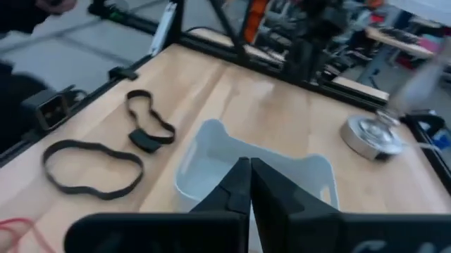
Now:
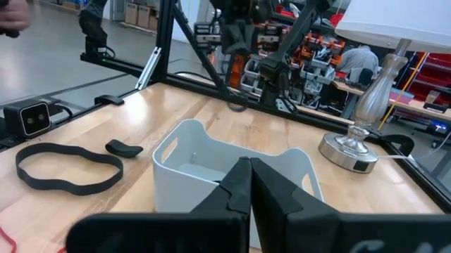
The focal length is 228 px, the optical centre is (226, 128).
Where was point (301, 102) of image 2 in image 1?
[325, 50]
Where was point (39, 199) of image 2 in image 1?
[69, 204]
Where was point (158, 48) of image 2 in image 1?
[174, 3]
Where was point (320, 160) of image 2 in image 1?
[340, 147]
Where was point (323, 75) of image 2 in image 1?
[355, 19]
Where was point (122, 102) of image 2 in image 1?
[137, 77]
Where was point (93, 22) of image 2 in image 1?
out of view
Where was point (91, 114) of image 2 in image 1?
[106, 94]
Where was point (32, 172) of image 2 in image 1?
[58, 174]
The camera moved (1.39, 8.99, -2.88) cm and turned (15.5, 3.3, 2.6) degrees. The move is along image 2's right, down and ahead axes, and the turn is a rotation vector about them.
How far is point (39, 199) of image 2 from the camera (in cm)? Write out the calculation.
In image 1: (69, 204)
Lens distortion: small
Corrected for the turn = (69, 204) rotated by (-15.5, -3.3, -2.6) degrees = (28, 297)
Shift in y = 297 - 199 = 98 px
Pixels from centre = 297 - 128 = 169 px
Depth = (focal length * move down - pixels from centre * move ahead) / shift = (228 * 8.99 - 169 * (-2.88)) / 98 = (2049.72 - (-486.72)) / 98 = 2536.44 / 98 = 25.9 cm
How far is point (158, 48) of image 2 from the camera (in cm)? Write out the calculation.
In image 1: (174, 3)
Lens distortion: small
Corrected for the turn = (174, 3) rotated by (-15.5, -3.3, -2.6) degrees = (162, 76)
Shift in y = 76 - 48 = 28 px
Pixels from centre = 76 - 128 = -52 px
Depth = (focal length * move down - pixels from centre * move ahead) / shift = (228 * 8.99 - (-52) * (-2.88)) / 28 = (2049.72 - 149.76) / 28 = 1899.96 / 28 = 67.9 cm
